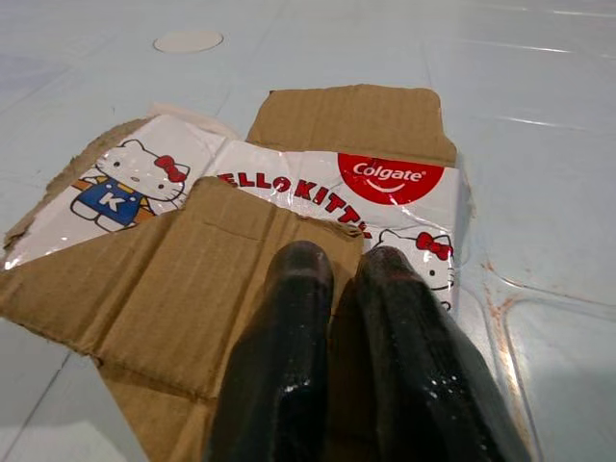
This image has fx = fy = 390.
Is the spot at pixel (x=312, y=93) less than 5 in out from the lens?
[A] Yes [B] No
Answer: B
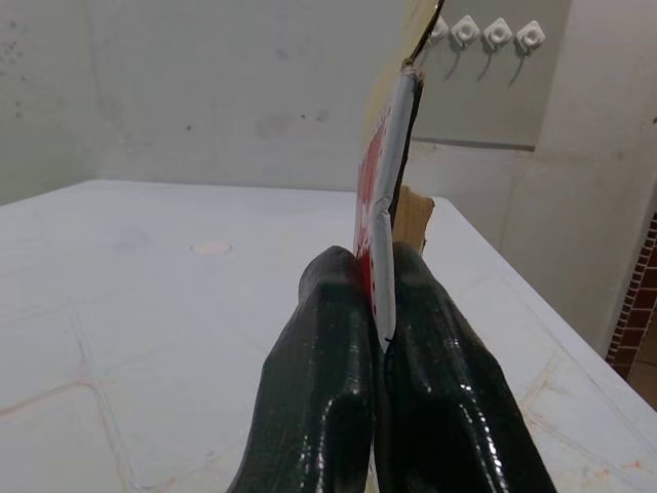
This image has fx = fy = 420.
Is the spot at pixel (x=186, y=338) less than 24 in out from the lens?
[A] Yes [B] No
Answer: A
